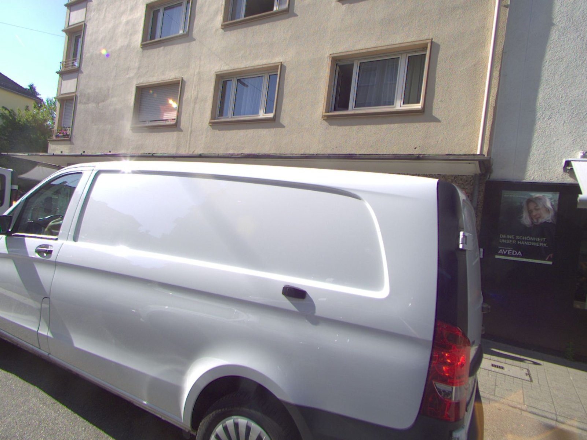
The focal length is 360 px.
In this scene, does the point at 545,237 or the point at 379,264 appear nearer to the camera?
the point at 379,264

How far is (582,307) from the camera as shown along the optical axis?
633 centimetres

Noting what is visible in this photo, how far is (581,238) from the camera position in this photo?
238 inches

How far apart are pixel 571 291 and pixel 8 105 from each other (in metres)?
51.1

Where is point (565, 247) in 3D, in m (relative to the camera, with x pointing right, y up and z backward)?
(4.52, -0.44, -6.09)

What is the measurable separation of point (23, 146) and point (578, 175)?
5056 cm

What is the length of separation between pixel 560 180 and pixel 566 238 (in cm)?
95

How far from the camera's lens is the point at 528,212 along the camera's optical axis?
6438 mm

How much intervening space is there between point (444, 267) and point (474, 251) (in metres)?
0.15

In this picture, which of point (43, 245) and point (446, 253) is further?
point (43, 245)

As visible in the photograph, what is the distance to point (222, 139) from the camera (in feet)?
33.7

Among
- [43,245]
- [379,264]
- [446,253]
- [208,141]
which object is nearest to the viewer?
[446,253]

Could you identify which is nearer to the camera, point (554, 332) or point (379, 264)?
point (379, 264)

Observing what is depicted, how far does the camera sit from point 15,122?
121ft

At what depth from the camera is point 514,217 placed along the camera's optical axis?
256 inches

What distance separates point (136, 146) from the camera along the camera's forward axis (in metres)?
12.2

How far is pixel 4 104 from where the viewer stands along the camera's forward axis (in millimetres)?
39475

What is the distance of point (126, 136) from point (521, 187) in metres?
11.8

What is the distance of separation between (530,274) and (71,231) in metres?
6.76

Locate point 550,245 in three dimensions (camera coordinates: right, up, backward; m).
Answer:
(4.38, -0.42, -6.21)

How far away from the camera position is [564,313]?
604 cm

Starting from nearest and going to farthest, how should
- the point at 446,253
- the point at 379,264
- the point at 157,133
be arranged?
1. the point at 446,253
2. the point at 379,264
3. the point at 157,133

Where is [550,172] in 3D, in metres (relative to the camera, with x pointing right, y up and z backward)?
(4.44, 0.79, -6.36)
